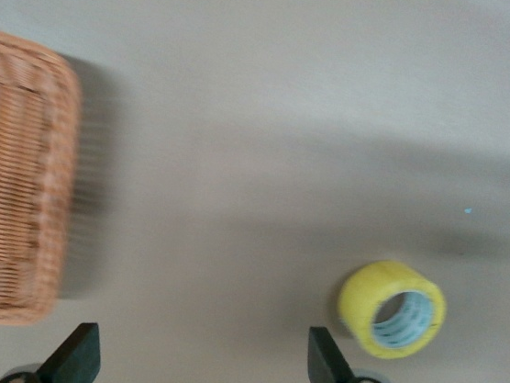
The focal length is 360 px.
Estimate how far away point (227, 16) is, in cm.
33.5
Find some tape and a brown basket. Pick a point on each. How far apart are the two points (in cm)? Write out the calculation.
Tape: at (398, 337), depth ≈ 43.7 cm
Brown basket: at (5, 94), depth ≈ 31.9 cm
Offset across the image ≈ 48.9 cm
Depth offset = 43.7 - 31.9 = 11.8 cm
Distance = √(offset across the image² + depth offset²) = √(48.9² + 11.8²) = 50.3 cm
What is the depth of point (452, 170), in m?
0.419
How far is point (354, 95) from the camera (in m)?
0.376
